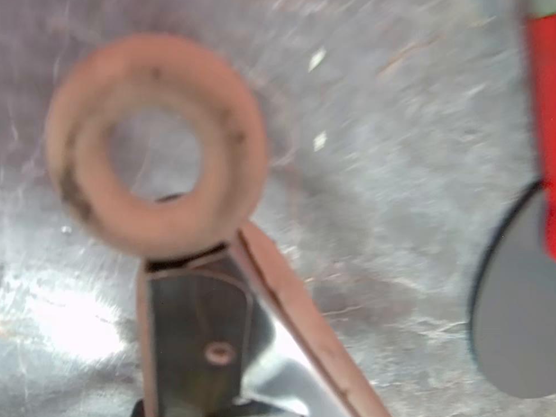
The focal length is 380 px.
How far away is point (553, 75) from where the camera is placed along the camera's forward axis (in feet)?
0.637

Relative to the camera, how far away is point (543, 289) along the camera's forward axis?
24.7 centimetres

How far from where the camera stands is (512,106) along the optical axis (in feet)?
0.669

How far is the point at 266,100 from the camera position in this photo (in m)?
0.144

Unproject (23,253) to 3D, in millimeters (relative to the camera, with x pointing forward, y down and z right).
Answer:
(114, 15, -88)

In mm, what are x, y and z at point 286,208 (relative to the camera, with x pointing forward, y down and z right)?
(161, 0, 2)

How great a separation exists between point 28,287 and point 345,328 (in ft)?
0.469

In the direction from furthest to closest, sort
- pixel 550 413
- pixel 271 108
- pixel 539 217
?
pixel 550 413 > pixel 539 217 > pixel 271 108

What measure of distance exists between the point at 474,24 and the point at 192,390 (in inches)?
6.96

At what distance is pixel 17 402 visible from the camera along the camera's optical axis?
0.415 feet

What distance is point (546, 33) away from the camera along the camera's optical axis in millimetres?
188

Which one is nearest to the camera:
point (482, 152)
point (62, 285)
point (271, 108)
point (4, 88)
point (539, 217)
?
point (4, 88)

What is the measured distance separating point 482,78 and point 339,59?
7.1 cm

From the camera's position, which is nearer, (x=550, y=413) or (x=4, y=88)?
(x=4, y=88)

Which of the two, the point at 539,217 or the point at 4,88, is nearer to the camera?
the point at 4,88

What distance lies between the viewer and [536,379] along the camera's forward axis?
0.270m

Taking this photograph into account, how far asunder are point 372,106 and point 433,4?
1.65 inches

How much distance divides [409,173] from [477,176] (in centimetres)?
3.9

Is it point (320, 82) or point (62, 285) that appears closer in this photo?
point (62, 285)

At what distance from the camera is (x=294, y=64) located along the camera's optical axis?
0.478 ft

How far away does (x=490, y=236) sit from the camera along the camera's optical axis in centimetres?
22.2

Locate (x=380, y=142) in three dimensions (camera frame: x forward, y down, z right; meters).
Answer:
(0.174, -0.026, 0.039)

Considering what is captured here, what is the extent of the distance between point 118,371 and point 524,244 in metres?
0.205
